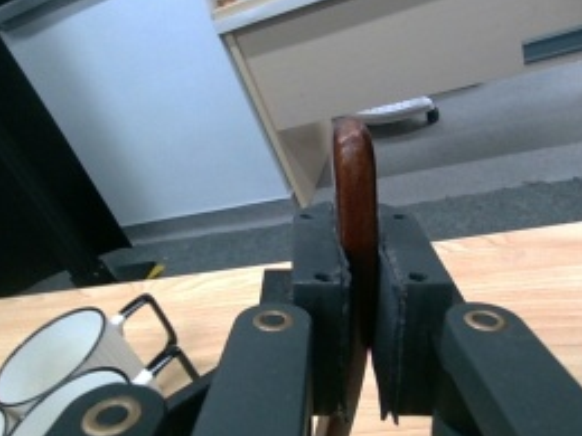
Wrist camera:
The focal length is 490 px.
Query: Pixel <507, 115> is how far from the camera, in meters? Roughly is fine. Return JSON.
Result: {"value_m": 1.73}
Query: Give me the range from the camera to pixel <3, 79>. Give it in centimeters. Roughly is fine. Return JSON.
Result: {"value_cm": 141}
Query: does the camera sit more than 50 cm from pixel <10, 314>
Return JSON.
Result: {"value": true}
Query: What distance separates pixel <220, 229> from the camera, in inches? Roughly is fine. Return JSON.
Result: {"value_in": 73}
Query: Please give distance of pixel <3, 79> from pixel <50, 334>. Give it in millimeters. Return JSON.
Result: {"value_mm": 1296}
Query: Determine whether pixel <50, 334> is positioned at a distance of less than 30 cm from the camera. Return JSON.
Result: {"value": false}
